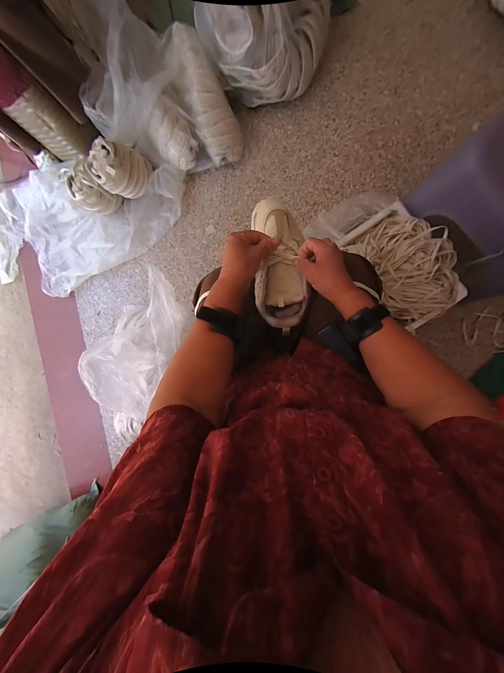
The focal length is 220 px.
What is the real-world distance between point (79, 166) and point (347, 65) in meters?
1.020

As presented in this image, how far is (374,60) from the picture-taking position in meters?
0.788

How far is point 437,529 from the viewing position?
0.143 m

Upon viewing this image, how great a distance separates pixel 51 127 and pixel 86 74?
204mm

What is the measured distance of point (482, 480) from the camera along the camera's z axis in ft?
0.568

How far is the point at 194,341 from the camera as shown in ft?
0.957

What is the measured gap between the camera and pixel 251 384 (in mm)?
345

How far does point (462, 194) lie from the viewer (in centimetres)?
52.1

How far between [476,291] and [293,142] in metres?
0.814

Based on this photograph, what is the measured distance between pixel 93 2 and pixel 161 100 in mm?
333

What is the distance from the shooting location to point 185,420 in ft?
0.824

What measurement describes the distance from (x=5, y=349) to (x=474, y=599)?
1552 mm

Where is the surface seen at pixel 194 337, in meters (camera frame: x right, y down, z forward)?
(-0.078, 0.001, 0.294)

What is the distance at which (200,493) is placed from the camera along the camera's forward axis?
0.174 m

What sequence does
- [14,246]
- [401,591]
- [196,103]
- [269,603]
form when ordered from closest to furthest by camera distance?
[269,603] < [401,591] < [196,103] < [14,246]

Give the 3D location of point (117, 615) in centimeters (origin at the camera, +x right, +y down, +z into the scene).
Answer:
(-7.4, 15.4, 12.0)

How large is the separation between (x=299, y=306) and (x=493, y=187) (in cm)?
50.3

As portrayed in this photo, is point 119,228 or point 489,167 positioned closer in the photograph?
point 489,167

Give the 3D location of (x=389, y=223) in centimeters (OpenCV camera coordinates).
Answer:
(40.6, -33.5, 64.4)

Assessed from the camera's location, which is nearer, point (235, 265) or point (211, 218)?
point (235, 265)

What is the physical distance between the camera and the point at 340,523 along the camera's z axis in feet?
0.536

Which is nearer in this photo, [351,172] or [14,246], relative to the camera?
[351,172]

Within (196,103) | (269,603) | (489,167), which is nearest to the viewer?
(269,603)
